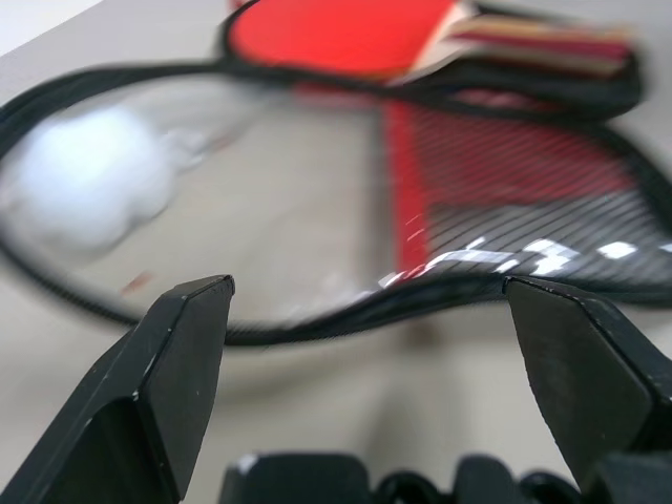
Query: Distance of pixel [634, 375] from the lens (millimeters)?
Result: 61 millimeters
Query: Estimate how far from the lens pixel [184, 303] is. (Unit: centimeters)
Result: 7.5 centimeters
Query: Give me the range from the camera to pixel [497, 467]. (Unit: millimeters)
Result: 57 millimeters
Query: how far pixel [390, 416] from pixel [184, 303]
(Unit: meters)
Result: 0.068 meters
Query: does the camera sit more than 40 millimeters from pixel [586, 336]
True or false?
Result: true
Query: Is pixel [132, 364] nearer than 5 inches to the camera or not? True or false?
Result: true
